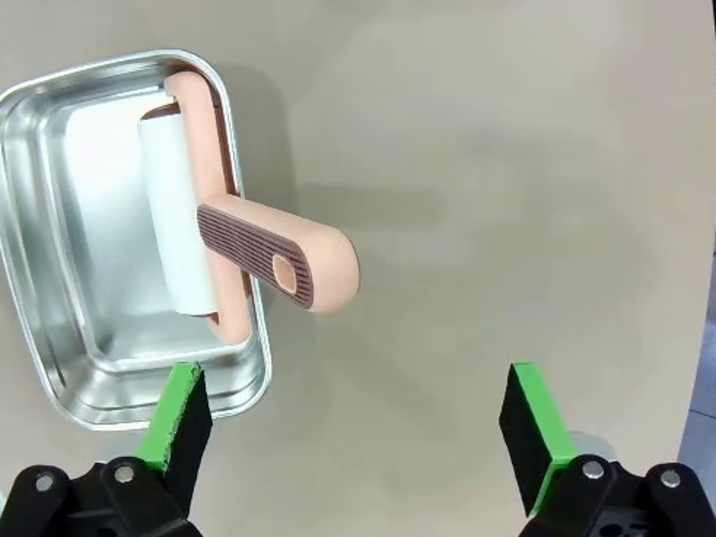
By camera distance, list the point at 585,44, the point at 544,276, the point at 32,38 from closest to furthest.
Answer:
the point at 32,38
the point at 585,44
the point at 544,276

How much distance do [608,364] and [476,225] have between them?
0.167 metres

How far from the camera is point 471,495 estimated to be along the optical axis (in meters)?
0.389

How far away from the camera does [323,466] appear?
13.99 inches

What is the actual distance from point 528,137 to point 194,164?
20.0 centimetres

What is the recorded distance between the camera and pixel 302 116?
0.284 metres

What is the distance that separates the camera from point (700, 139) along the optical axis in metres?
0.332

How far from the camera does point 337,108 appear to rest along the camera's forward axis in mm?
286

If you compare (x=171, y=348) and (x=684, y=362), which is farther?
(x=684, y=362)

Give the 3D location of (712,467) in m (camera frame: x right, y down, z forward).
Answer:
(1.395, 0.808, 1.666)

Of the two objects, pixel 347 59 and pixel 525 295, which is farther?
pixel 525 295

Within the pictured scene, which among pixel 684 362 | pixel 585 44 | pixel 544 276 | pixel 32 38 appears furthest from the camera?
pixel 684 362

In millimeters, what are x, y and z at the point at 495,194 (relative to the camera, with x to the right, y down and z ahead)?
(84, -45, 317)

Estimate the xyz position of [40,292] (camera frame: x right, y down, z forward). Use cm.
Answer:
(-17.2, 1.5, 25.2)

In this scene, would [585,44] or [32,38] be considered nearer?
[32,38]

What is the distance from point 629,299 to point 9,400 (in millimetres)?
450

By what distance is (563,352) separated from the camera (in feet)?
1.189

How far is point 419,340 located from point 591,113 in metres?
0.186

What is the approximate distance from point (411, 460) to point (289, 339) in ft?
0.437

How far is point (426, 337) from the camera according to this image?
1.109 ft

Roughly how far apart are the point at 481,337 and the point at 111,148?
0.849 feet

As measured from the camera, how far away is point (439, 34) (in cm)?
28.2

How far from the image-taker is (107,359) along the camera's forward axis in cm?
29.7
